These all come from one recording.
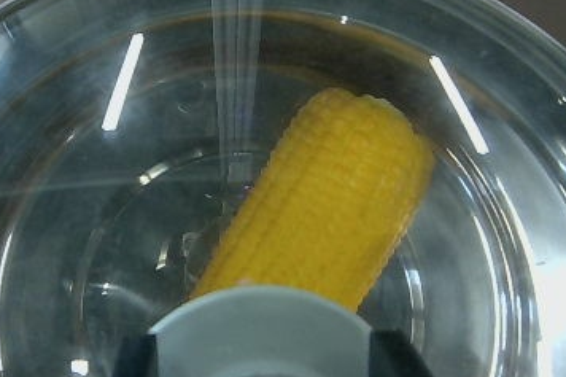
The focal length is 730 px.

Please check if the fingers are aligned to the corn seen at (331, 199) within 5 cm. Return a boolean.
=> True
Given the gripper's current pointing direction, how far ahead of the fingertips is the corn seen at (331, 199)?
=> Approximately 7.2 cm
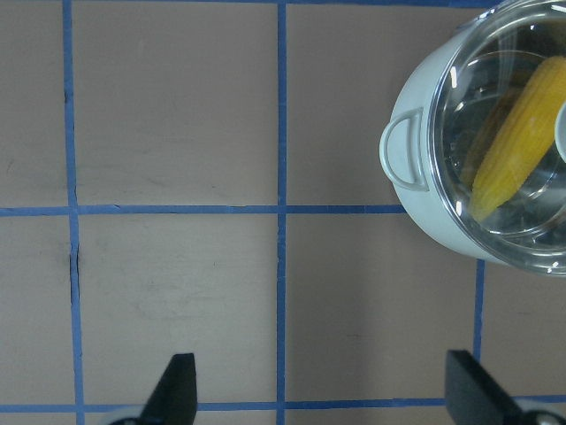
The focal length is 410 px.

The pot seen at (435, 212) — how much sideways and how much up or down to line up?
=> 12.4 cm right, 3.6 cm up
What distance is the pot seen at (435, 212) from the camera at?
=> Approximately 37.2 cm
